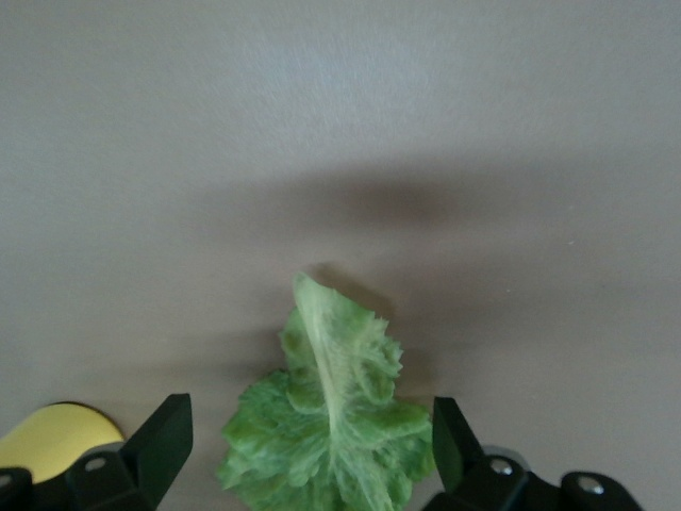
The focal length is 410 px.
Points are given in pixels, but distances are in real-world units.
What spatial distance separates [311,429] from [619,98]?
21.4 centimetres

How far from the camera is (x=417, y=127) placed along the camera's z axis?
0.608ft

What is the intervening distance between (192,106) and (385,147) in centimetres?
9.2

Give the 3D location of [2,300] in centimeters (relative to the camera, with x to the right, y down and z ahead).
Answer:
(-18.8, 2.4, 22.6)

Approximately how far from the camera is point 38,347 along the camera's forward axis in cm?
23.2

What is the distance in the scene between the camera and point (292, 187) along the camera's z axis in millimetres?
197

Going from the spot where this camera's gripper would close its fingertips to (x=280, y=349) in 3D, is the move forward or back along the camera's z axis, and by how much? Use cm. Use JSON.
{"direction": "forward", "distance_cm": 5.8}

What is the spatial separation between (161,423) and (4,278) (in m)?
0.164

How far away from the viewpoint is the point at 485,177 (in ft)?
0.620

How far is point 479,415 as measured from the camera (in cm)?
22.3

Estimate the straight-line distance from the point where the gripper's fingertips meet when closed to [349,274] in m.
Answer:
0.068

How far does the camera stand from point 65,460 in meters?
0.207

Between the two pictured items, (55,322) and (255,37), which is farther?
(55,322)

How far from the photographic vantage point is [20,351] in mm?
234

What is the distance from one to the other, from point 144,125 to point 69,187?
5.3cm

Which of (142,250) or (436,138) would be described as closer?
(436,138)

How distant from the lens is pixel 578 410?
8.56 inches

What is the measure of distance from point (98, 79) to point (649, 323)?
0.290m

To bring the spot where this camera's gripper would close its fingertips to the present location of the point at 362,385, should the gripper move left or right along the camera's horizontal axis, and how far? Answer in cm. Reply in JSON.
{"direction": "right", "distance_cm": 2.0}

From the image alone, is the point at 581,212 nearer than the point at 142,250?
Yes

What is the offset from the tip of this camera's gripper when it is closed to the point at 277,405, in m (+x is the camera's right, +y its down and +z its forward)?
(-0.026, 0.022, 0.064)

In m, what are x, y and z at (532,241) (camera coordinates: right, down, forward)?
(0.090, -0.008, 0.195)

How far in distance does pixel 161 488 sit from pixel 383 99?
17.0 cm

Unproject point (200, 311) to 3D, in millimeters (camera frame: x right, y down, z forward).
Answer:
(-76, 29, 218)

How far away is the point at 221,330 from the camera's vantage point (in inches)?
8.69
